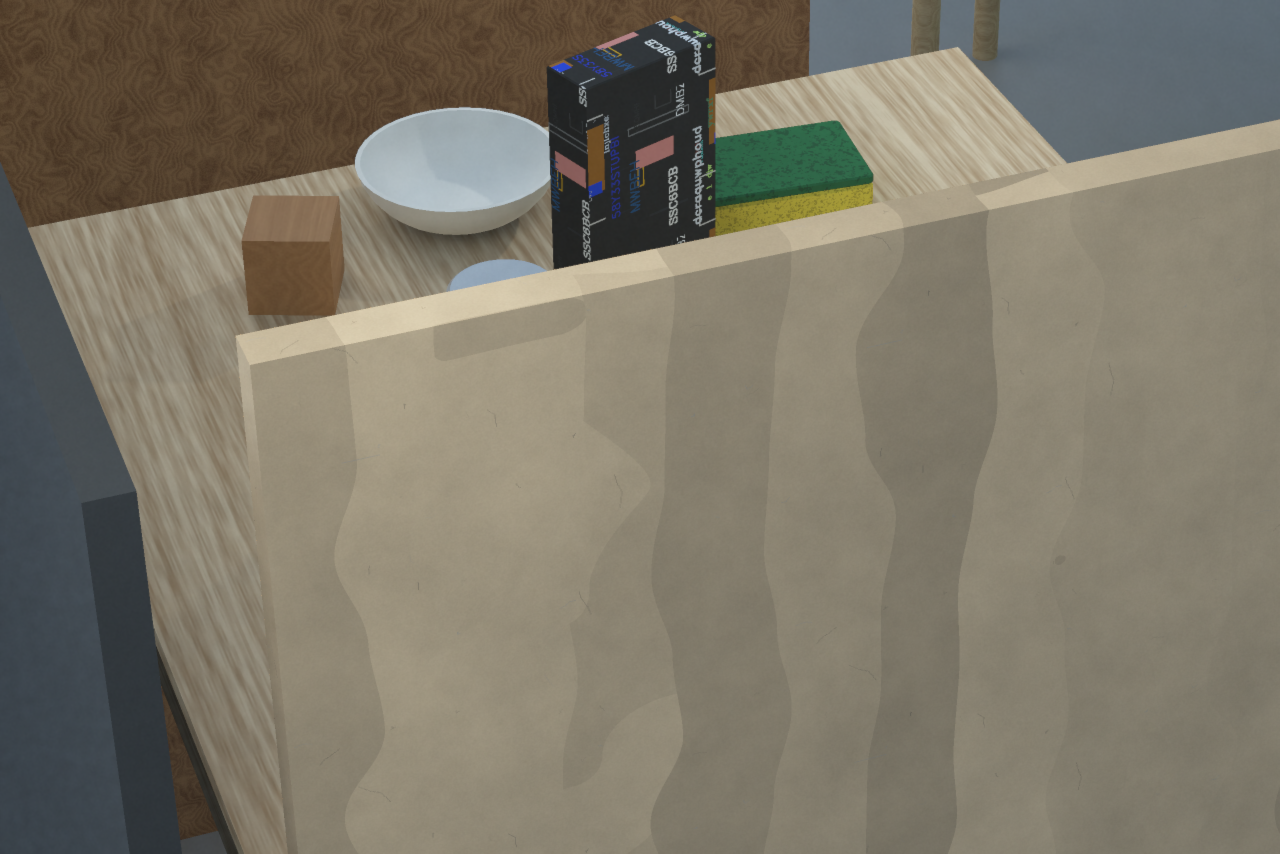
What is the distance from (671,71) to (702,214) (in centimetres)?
10.2

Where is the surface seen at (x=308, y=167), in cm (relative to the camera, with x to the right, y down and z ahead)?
(-23.6, -18.4, 235.3)

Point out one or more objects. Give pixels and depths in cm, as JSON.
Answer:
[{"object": "sponge", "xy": [788, 176], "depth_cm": 196.0}, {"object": "cube", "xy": [293, 255], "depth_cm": 187.8}]

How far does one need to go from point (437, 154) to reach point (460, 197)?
4.0cm

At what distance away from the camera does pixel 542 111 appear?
239.6 centimetres

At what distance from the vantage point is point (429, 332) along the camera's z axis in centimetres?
118.1

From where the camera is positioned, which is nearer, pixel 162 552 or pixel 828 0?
pixel 162 552

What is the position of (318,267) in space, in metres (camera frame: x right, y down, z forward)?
(-0.183, -0.091, 1.882)

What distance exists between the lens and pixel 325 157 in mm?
2353

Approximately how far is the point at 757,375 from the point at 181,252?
0.79 meters

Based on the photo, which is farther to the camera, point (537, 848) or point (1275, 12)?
point (1275, 12)

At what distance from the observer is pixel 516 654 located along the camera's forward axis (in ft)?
4.19

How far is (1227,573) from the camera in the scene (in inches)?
54.77

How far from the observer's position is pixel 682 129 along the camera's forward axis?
1.83 metres

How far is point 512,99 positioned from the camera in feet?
7.81

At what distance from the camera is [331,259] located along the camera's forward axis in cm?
188.2

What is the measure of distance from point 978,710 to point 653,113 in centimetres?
52.9

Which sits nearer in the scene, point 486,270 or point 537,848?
point 537,848
